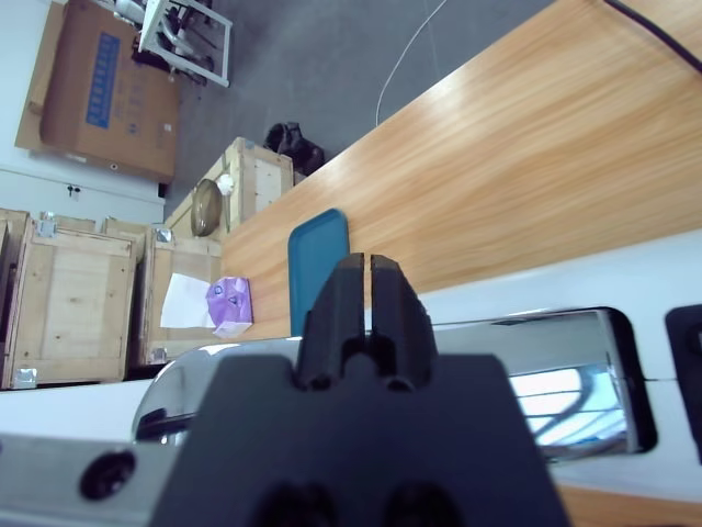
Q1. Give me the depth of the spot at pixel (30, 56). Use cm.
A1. ~332.5 cm

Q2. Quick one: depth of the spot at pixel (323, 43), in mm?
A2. ~1982 mm

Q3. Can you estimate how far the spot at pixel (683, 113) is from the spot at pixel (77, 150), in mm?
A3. ~4671 mm

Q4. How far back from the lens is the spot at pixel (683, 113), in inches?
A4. ~10.3 in

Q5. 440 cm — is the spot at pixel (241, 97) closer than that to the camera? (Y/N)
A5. Y

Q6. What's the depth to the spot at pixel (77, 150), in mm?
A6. ~3377 mm

